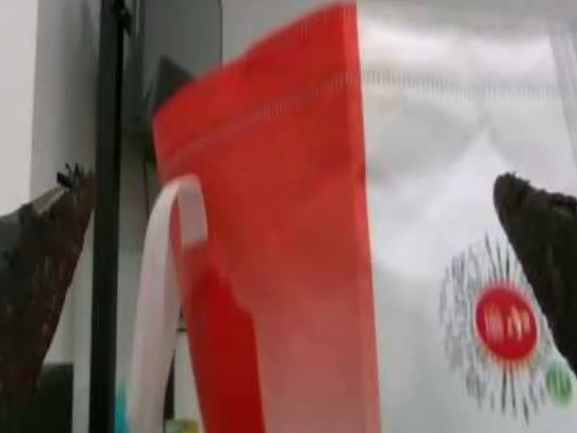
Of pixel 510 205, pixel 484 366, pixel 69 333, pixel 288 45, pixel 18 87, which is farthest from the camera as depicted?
pixel 69 333

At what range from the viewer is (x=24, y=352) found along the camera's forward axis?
89 millimetres

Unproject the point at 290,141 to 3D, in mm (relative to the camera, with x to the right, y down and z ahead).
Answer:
(1, -24, 196)

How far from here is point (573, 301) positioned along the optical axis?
0.321 feet

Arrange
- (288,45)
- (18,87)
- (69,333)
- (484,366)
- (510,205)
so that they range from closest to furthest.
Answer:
(510,205) → (484,366) → (288,45) → (18,87) → (69,333)

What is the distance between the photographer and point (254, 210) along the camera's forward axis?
0.20m

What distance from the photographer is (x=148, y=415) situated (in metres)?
0.23

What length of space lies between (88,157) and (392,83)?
989 millimetres

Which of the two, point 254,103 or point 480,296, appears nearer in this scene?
point 480,296

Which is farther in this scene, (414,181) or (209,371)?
(209,371)

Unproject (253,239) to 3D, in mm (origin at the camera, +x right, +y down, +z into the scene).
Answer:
(-16, 7, 204)

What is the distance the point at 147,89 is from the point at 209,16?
734 mm

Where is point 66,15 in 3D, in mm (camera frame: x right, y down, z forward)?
(-475, -324, 962)

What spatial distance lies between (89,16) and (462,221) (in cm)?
110.4

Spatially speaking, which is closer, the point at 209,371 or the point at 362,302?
the point at 362,302

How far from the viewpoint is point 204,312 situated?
0.22m

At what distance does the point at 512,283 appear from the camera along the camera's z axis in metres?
0.18

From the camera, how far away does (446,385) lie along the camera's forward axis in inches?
6.66

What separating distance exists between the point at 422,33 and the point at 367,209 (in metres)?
0.06

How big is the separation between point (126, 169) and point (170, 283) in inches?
36.29

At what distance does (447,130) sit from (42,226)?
150mm

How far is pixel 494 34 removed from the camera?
20.4 centimetres

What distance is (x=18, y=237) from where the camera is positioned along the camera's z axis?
87 millimetres
